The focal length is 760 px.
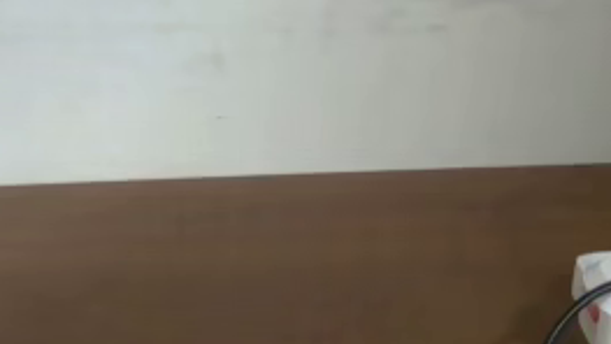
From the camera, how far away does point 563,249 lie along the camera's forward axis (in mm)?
496

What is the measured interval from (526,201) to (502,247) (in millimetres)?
76

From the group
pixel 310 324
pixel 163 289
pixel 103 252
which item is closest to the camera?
pixel 310 324

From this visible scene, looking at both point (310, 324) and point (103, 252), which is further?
point (103, 252)

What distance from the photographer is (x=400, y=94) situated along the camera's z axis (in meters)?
0.605

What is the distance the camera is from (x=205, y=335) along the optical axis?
0.420 meters

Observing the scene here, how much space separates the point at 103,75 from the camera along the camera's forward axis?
0.602 meters

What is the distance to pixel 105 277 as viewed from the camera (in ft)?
1.599

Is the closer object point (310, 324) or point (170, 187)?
point (310, 324)

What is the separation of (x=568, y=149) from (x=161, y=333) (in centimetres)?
37.0

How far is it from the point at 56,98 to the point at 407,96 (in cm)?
28.0

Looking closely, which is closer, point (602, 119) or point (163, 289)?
point (163, 289)

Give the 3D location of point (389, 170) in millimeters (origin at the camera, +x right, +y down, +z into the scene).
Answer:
(68, 1, 628)

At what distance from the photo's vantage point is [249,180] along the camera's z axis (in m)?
0.626

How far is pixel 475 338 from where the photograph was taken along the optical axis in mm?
409

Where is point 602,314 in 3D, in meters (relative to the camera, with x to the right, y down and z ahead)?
(0.136, 0.066, 0.347)

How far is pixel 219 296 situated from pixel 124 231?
124 millimetres

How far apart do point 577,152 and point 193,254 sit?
1.059ft

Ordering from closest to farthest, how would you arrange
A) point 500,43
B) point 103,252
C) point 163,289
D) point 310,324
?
point 310,324 → point 163,289 → point 103,252 → point 500,43

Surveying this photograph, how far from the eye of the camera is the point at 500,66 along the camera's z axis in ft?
1.958

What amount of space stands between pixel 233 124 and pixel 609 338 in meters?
0.353

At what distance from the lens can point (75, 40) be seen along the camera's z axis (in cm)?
59.2

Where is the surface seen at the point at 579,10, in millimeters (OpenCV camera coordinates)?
(201, -117, 581)
